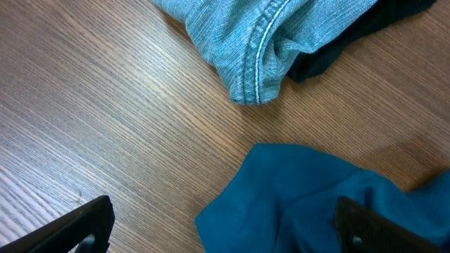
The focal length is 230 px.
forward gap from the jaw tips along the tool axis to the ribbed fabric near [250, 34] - 6.1 cm
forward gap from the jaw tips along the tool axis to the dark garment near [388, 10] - 13.4 cm
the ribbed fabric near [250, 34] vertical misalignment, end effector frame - up by 6.3 cm
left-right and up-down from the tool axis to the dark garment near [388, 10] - right by 13.2 cm / up by 7.6 cm
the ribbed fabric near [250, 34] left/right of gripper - right
